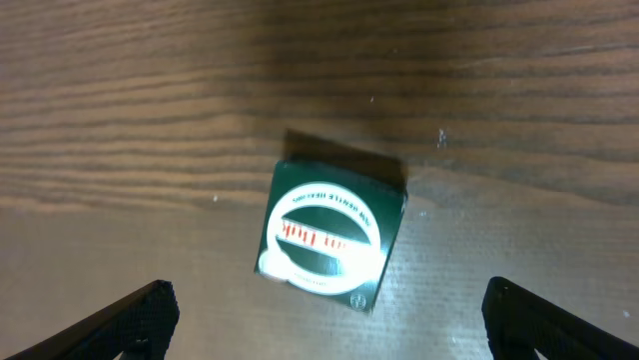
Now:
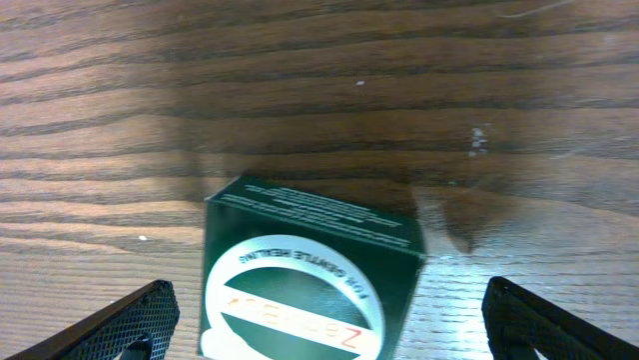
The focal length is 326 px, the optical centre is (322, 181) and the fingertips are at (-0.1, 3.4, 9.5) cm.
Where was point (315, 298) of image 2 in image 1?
[339, 226]
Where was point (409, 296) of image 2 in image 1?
[398, 226]
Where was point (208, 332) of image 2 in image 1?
[265, 253]
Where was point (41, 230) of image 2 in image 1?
[141, 192]
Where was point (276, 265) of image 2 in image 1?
[316, 203]
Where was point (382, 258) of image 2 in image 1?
[382, 199]
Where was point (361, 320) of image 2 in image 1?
[367, 240]
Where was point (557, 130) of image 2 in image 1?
[487, 133]
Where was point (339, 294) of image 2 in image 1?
[354, 223]
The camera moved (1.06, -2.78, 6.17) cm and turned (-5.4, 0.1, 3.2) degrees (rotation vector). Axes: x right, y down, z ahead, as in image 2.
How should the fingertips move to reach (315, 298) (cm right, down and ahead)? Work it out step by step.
In image 1: (339, 226)
Lens distortion: small
Corrected for the turn = (339, 226) rotated by (5.4, -0.1, -3.2) degrees = (340, 194)
Shift in y = 194 - 298 = -104 px
Pixels from centre = 194 - 181 = 13 px
Depth = (focal length × move down - pixels from centre × move ahead) / shift = (326 × (-2.78) - 13 × 6.17) / (-104) = (-906.28 - 80.21) / (-104) = -986.49 / (-104) = 9.5 cm
Right of the camera = (x - centre x) × depth / focal length = (315 - 322) × 9.5 / 326 = -0.2 cm
Down from the camera = (y - centre y) × depth / focal length = (298 - 181) × 9.5 / 326 = 3.4 cm
From the fingertips = (right, down, depth) - fingertips = (-0.2, 3.4, 9.5) - (-0.1, 3.4, 9.5) = (-0.1, 0.0, 0.0) cm
If I closed now, would that point be between the fingertips? yes
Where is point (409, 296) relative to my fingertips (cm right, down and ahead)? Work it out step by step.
In image 1: (398, 226)
Lens distortion: small
Corrected for the turn = (398, 226) rotated by (5.4, -0.1, -3.2) degrees = (398, 191)
Shift in y = 191 - 296 = -105 px
Pixels from centre = 191 - 181 = 10 px
Depth = (focal length × move down - pixels from centre × move ahead) / shift = (326 × (-2.78) - 10 × 6.17) / (-105) = (-906.28 - 61.7) / (-105) = -967.98 / (-105) = 9.2 cm
Right of the camera = (x - centre x) × depth / focal length = (409 - 322) × 9.2 / 326 = 2.5 cm
Down from the camera = (y - centre y) × depth / focal length = (296 - 181) × 9.2 / 326 = 3.2 cm
From the fingertips = (right, down, depth) - fingertips = (2.5, 3.2, 9.2) - (-0.1, 3.4, 9.5) = (2.6, -0.2, -0.3) cm
If I closed now, would that point be between the fingertips? maybe
